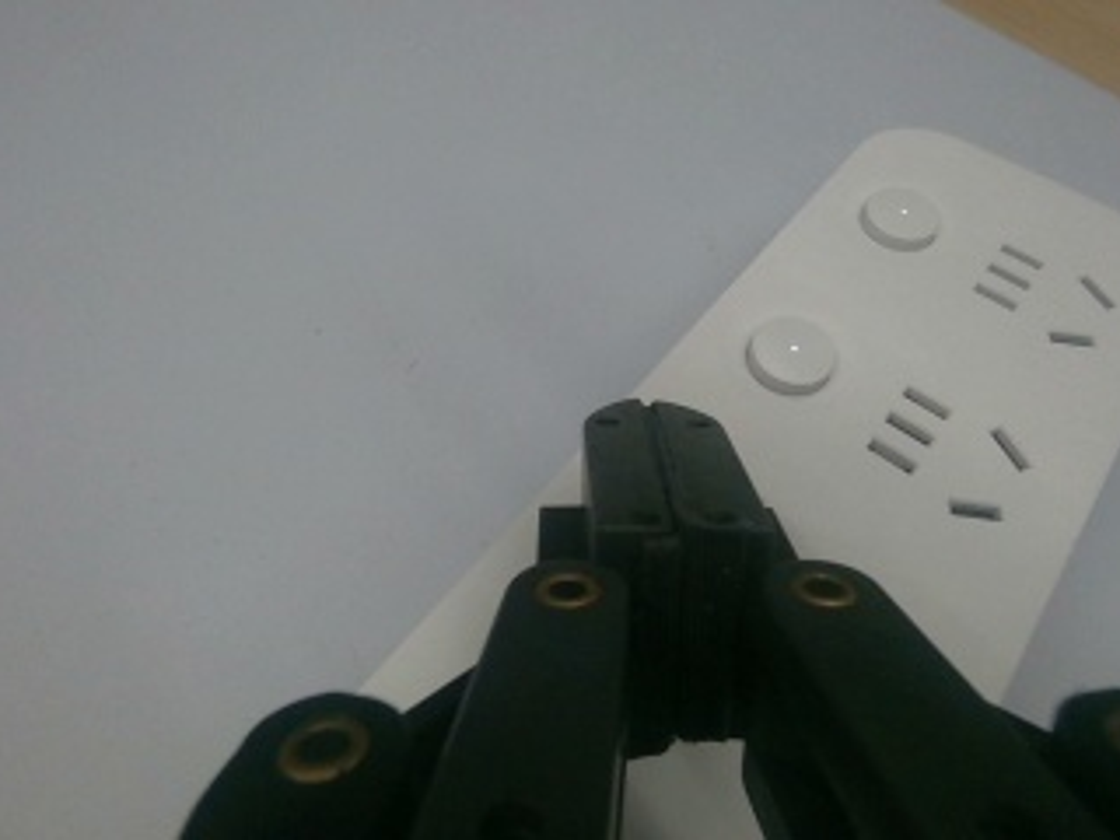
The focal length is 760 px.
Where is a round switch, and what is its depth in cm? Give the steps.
Location: (792, 351)
Edges: (747, 357), (834, 357)
Span in the image = 834 - 747 = 87 px
True span ≈ 1.5 cm
Depth = focal length · true span / span in the image = 760 · 1.5 / 87 = 13.1 cm
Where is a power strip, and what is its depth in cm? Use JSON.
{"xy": [922, 358], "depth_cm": 13.1}
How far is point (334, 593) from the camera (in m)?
0.14
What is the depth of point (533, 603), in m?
0.07
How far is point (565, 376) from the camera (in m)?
0.17
